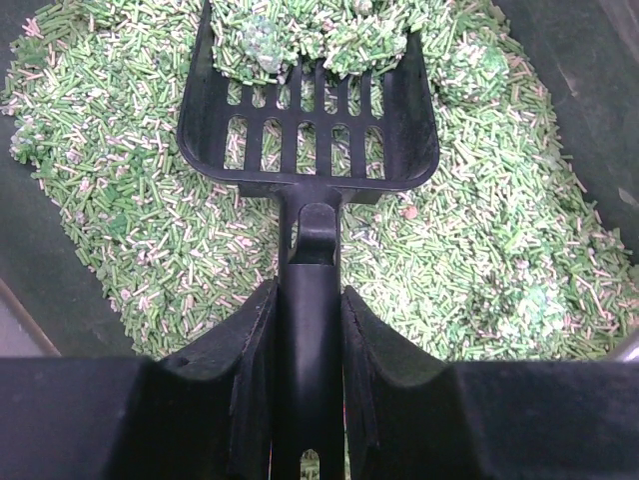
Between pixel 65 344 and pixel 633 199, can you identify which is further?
pixel 633 199

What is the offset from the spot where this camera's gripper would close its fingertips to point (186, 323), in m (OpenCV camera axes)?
(-0.056, 0.018, 0.029)

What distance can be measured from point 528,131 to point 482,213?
4.5 cm

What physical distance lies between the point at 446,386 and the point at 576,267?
0.204 metres

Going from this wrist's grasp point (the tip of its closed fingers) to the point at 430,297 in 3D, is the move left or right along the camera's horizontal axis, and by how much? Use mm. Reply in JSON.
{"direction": "right", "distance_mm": 61}

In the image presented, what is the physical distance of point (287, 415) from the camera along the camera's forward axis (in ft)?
0.359

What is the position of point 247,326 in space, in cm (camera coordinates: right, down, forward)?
(-1.7, 2.1, 10.0)

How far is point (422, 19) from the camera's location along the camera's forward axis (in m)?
0.178

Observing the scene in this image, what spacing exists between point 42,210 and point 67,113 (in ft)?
0.158

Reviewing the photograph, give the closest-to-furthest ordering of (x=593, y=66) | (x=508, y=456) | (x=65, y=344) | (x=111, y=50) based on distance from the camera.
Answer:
1. (x=508, y=456)
2. (x=65, y=344)
3. (x=593, y=66)
4. (x=111, y=50)

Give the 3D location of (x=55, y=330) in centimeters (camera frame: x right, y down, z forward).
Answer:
(-8.4, 2.9, 12.7)

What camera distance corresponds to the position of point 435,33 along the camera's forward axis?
180mm

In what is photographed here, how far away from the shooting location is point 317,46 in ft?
0.580

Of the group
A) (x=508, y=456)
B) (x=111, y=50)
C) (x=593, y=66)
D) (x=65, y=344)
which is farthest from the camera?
(x=111, y=50)

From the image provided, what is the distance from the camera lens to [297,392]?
0.365 feet

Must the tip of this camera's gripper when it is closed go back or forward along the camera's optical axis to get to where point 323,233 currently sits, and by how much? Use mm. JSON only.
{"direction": "back", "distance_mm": 33}

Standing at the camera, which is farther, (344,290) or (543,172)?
(543,172)

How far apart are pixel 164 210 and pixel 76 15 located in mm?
104

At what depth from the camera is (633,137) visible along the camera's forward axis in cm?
16.2

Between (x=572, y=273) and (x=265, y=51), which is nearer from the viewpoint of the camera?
(x=265, y=51)

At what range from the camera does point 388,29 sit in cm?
17.8

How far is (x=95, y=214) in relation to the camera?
0.183 meters

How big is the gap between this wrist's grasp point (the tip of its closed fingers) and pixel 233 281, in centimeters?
4.9

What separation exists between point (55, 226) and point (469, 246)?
7.80 inches

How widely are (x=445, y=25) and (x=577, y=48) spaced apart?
0.056 meters

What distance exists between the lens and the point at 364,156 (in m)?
0.174

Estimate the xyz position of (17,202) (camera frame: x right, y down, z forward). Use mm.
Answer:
(-122, -17, 160)
